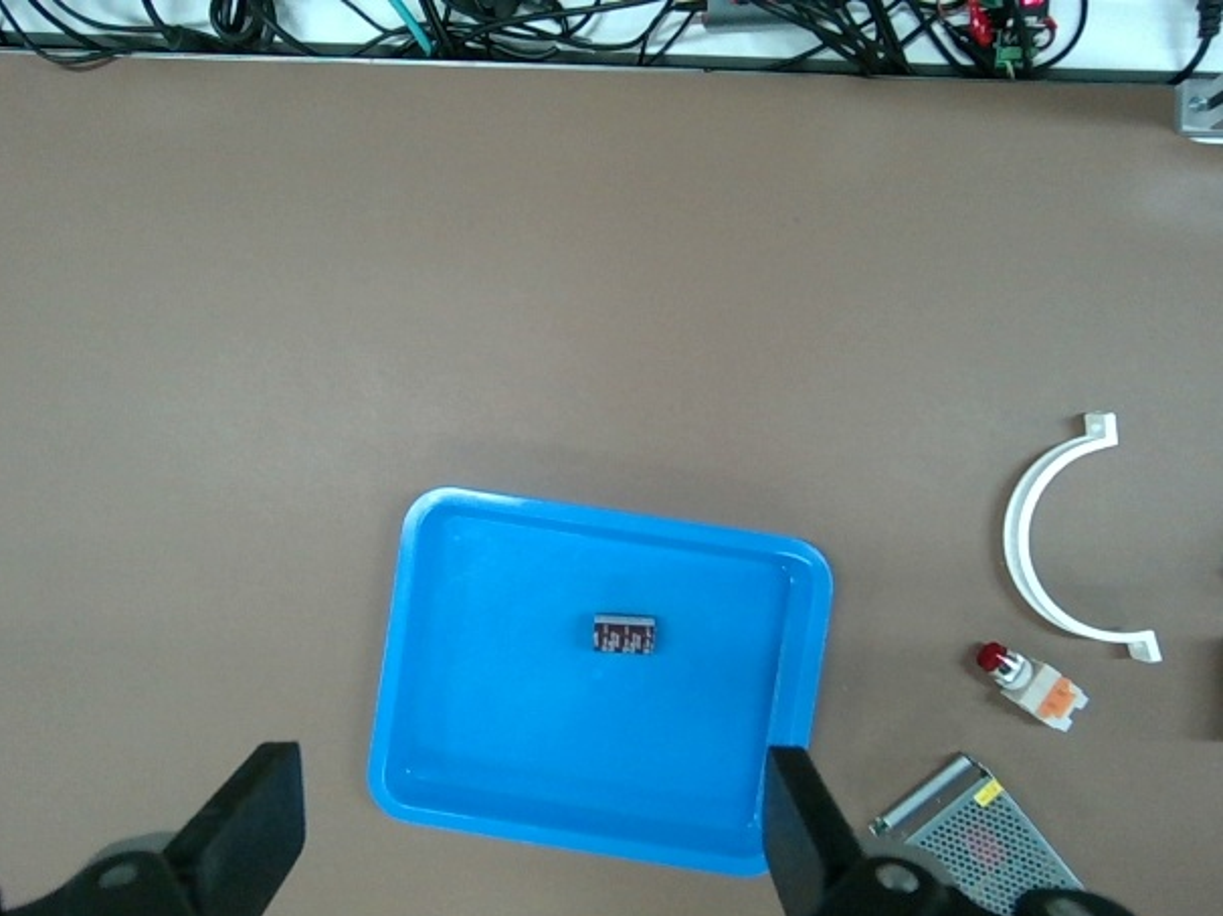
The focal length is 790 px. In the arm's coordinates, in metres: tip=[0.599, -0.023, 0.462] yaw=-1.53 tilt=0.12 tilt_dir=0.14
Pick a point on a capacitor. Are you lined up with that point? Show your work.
Capacitor: at (623, 635)
Where the gripper would land: (579, 589)
Gap right in the image ≈ 0.034 m
Gap up in the image ≈ -0.034 m
Image right, in the arm's axes = (cos(yaw), sin(yaw)) = (cos(-1.53), sin(-1.53)) = (0.041, -0.999)
Image up, in the arm's axes = (-sin(yaw), cos(yaw)) = (0.999, 0.041)
Move = gap right * image right + gap up * image up = 0.034 * (0.041, -0.999) + (-0.034) * (0.999, 0.041) = (-0.033, -0.035) m
Target = tip + move = (0.599, -0.023) + (-0.033, -0.035) = (0.566, -0.058) m
Distance to move = sqrt((-0.033)^2 + (-0.035)^2) = 0.048 m
Lined up (within 0.02 m)? 0.048 >= 0.02, so no
